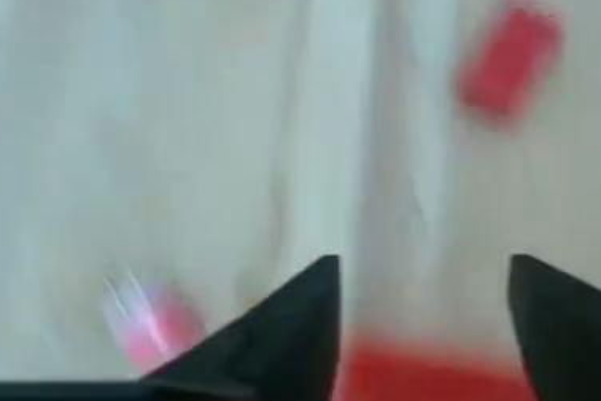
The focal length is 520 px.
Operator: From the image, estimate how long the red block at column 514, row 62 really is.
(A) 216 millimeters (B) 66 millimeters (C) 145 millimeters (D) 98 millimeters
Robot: B
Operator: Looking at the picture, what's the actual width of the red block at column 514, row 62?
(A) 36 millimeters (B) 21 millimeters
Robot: A
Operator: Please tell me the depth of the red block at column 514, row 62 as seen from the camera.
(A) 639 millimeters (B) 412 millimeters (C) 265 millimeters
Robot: C
